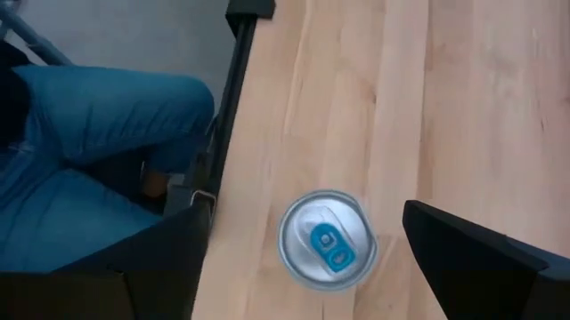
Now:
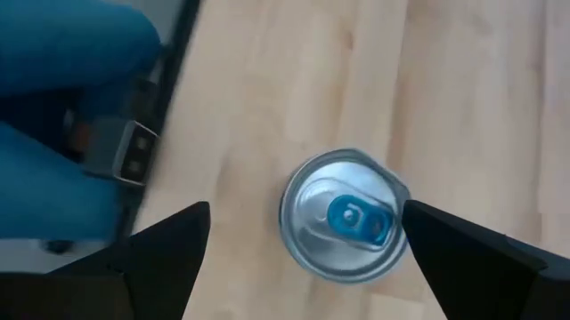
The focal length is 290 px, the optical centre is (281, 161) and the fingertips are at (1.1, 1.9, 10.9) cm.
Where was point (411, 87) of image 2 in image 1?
[436, 131]
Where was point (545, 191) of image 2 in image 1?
out of view
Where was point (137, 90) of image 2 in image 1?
[197, 162]
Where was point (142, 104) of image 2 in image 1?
[201, 172]
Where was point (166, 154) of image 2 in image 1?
[223, 209]
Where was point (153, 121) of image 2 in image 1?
[211, 184]
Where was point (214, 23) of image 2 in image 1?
[254, 95]
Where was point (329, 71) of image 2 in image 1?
[355, 125]
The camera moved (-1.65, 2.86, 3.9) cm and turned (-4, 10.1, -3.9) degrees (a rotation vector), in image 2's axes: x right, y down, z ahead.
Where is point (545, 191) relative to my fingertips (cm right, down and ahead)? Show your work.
Match in image 1: out of view, so can't triangulate
Estimated depth ≈ 24.9 cm
Right of the camera ≈ 23.0 cm
Down from the camera ≈ 2.6 cm
From the fingertips = (right, down, depth) - fingertips = (23.0, 2.6, 24.9) - (1.1, 1.9, 10.9) = (21.9, 0.7, 14.0) cm
Between the fingers? no
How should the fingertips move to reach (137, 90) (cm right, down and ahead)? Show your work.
Match in image 1: (197, 162)
Lens distortion: small
With the camera's turn undone = (197, 162) rotated by (4, -10.1, 3.9) degrees = (138, 133)
Parallax in y = 133 - 90 = 43 px
Pixels from centre = 133 - 161 = -28 px
Depth = (focal length * move down - pixels from centre * move ahead) / parallax = (290 * 2.86 - (-28) * 3.9) / 43 = (829.4 - (-109.2)) / 43 = 938.6 / 43 = 21.8 cm
Right of the camera = (x - centre x) * depth / focal length = (137 - 281) * 21.8 / 290 = -10.8 cm
Down from the camera = (y - centre y) * depth / focal length = (90 - 161) * 21.8 / 290 = -5.3 cm
From the fingertips = (right, down, depth) - fingertips = (-10.8, -5.3, 21.8) - (1.1, 1.9, 10.9) = (-11.9, -7.2, 10.9) cm
Between the fingers? no
